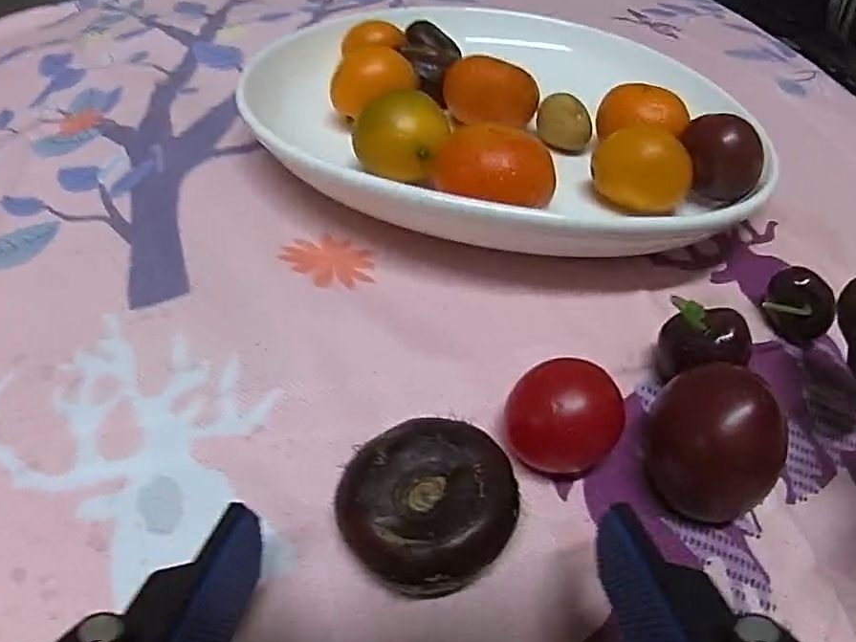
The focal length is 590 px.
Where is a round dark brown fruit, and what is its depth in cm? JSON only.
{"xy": [427, 502], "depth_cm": 12.5}
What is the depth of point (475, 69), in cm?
23.9
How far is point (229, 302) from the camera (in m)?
0.184
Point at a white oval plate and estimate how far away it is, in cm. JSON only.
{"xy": [283, 87], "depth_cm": 25.9}
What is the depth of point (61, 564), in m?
0.123
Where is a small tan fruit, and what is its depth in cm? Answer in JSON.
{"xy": [565, 126], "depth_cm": 24.2}
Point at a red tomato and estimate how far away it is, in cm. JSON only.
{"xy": [565, 411], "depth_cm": 14.0}
